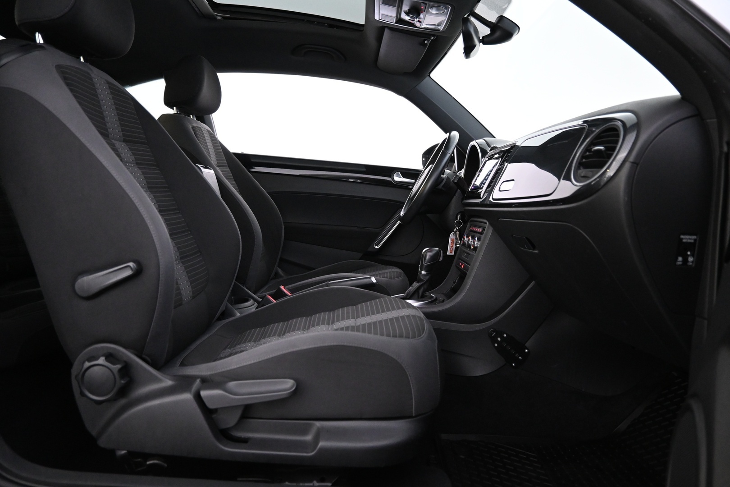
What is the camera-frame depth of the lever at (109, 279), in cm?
77.7
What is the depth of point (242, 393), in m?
0.75
